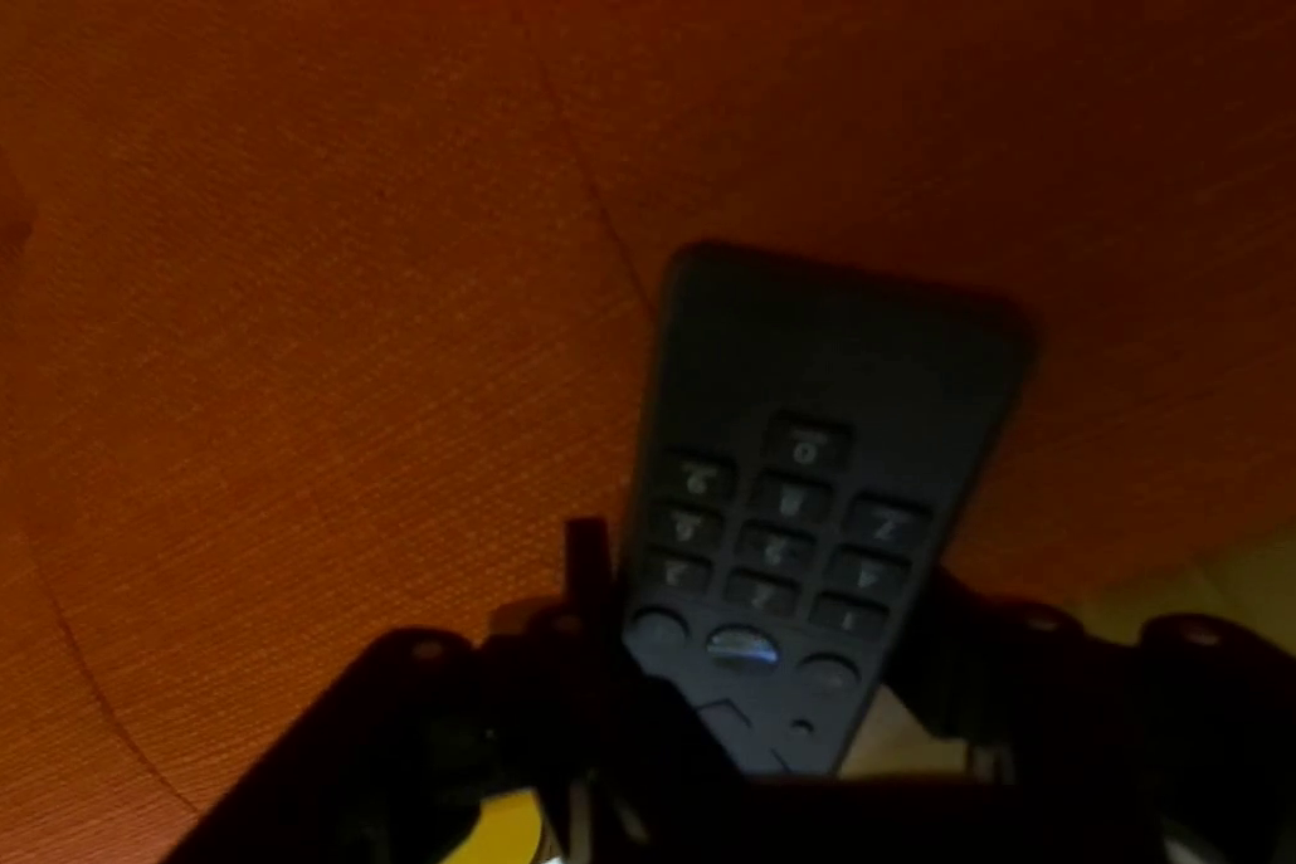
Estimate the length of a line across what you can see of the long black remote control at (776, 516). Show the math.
Physical size ≈ 4.5 cm
Endpoints: (635, 489), (942, 549)
Apparent size = sqrt((942 - 635)^2 + (549 - 489)^2) = 313 px
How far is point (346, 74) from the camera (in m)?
0.226
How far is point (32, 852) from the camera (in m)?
0.282
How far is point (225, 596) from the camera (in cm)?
23.5
